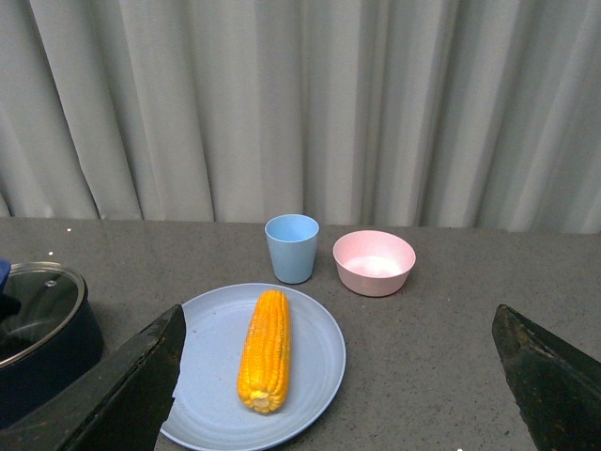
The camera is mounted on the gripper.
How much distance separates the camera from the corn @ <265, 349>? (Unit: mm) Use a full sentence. The estimated depth of the corn @ <265, 349> from the camera is 385 mm.
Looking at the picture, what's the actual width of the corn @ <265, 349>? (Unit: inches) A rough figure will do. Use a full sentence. The width across the corn @ <265, 349> works out to 2 in.
